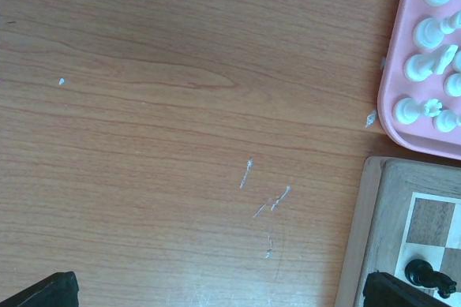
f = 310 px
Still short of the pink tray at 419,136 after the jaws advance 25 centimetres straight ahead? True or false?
False
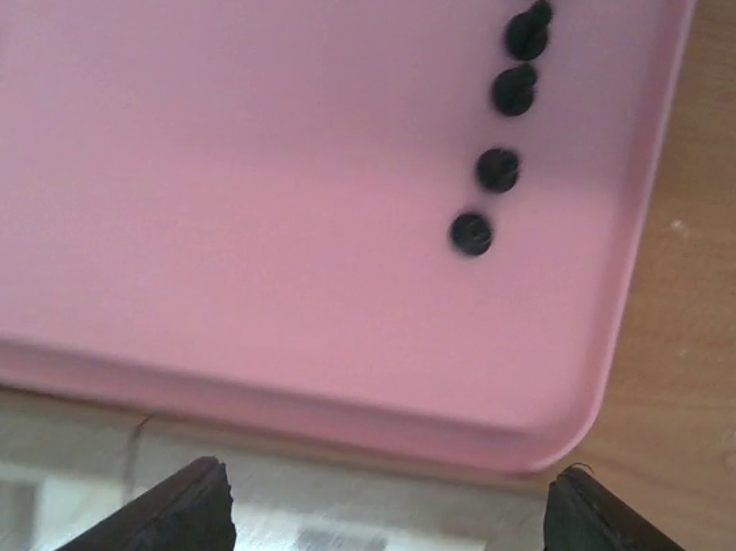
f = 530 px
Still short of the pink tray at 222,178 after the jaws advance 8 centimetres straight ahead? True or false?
True
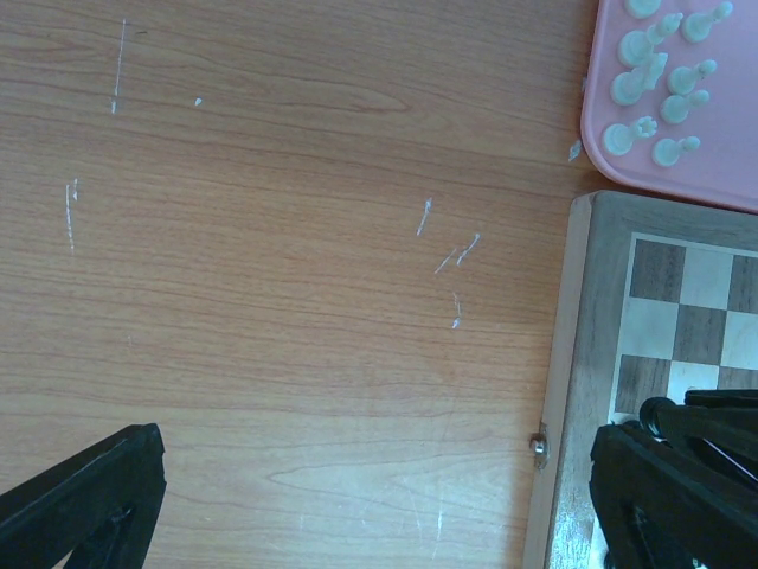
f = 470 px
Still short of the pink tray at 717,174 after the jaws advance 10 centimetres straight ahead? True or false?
True
